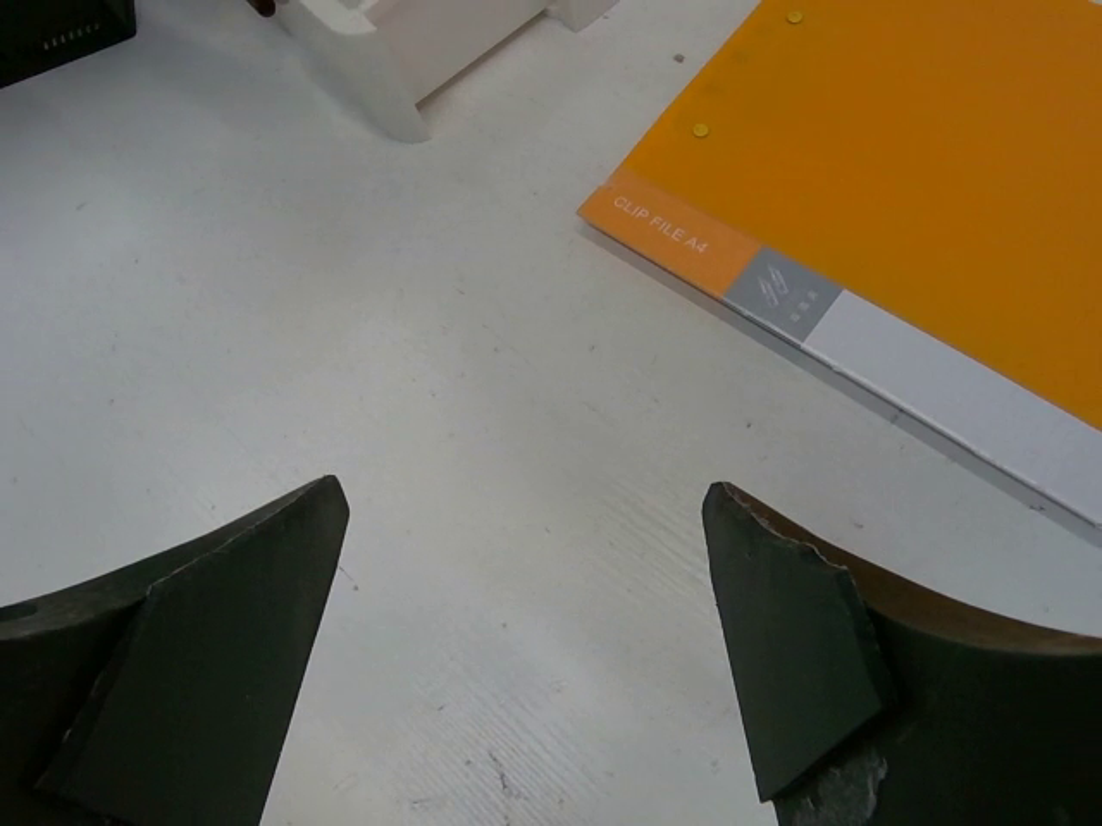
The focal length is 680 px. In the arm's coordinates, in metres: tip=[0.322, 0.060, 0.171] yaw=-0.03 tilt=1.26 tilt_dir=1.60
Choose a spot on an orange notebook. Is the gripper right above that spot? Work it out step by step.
Orange notebook: pixel (889, 154)
Going straight down, the gripper lands at: (591, 588)
Offset right in the picture ≈ 0.148 m
Offset up in the picture ≈ 0.200 m
Picture right, in the arm's axes = (cos(yaw), sin(yaw)) = (cos(-0.03), sin(-0.03)) = (1.000, -0.030)
Picture up, in the arm's axes = (-sin(yaw), cos(yaw)) = (0.030, 1.000)
Move = offset right · picture right + offset up · picture up = 0.148 · (1.000, -0.030) + 0.200 · (0.030, 1.000) = (0.154, 0.196) m
Goal = tip + move = (0.322, 0.060) + (0.154, 0.196) = (0.476, 0.256) m
Length of the move = √(0.154² + 0.196²) = 0.249 m
Lined up (within 0.02 m)? 0.249 ≥ 0.02, so no
